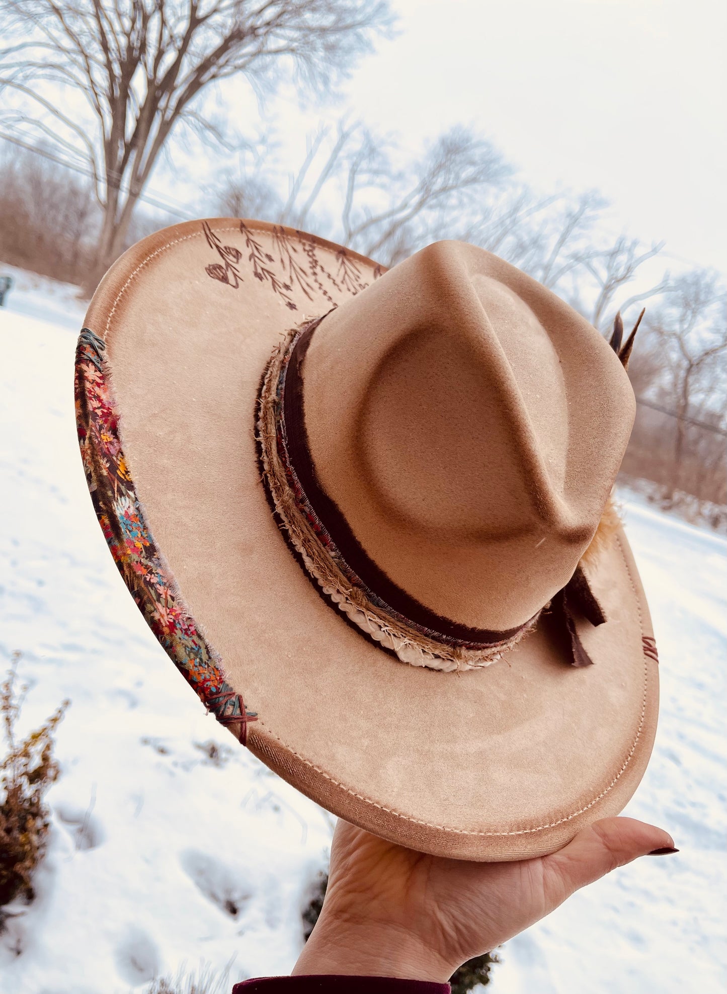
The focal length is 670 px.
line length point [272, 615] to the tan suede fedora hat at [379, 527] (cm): 6.2
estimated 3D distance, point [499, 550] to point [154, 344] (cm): 19.2
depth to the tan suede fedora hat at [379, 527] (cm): 30.2
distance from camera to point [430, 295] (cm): 28.7
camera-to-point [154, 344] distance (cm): 32.9
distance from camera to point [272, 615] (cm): 30.1
